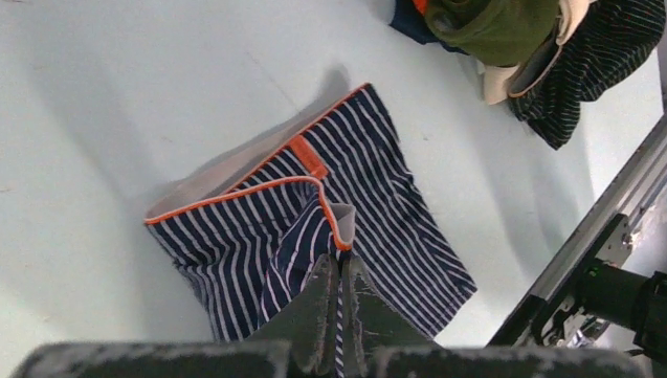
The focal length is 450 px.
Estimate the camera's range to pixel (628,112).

Maybe 52.2 cm.

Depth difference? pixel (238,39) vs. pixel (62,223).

Roughly 3.3 cm.

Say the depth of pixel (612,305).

Its depth is about 47.7 cm.

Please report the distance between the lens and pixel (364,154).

Around 30.7 cm.

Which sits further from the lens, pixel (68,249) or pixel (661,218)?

That's pixel (661,218).

